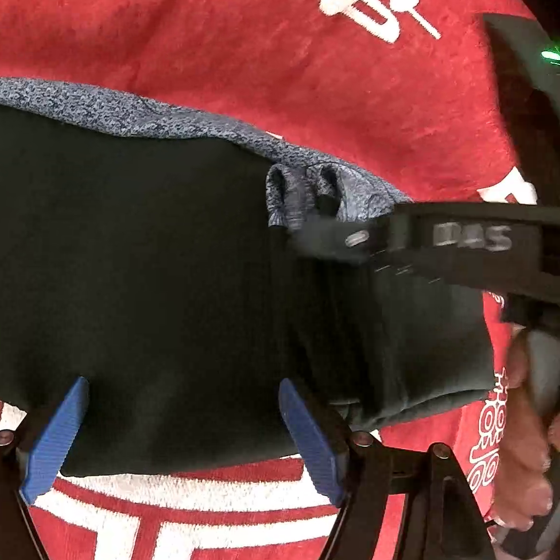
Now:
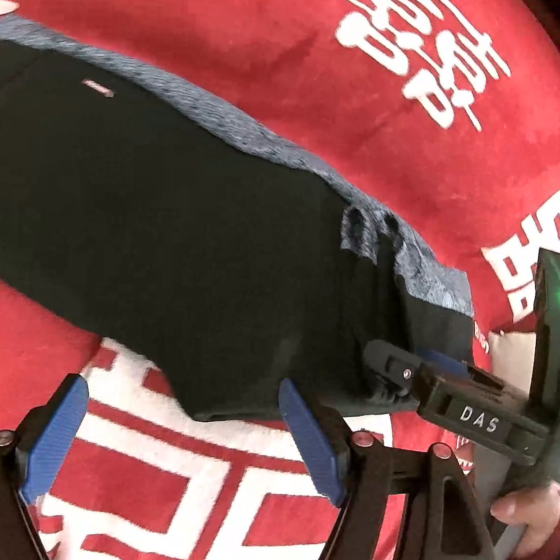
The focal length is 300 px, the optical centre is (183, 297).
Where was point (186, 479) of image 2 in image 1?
[94, 533]
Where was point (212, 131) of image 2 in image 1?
[80, 124]
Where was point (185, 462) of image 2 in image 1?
[89, 515]
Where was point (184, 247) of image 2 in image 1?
[42, 276]
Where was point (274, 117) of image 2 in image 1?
[173, 86]
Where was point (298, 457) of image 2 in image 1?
[231, 507]
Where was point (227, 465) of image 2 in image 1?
[136, 520]
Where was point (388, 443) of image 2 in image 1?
hidden
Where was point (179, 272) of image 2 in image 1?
[36, 308]
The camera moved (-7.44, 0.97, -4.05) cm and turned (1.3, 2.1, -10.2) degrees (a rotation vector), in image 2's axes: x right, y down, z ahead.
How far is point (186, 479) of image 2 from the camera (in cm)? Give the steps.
Match in image 1: (94, 533)
Lens distortion: too large to triangulate
Depth by eye ≈ 15.1 cm
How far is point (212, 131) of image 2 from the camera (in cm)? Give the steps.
Match in image 1: (80, 124)
Lens distortion: too large to triangulate
Depth by eye ≈ 20.6 cm
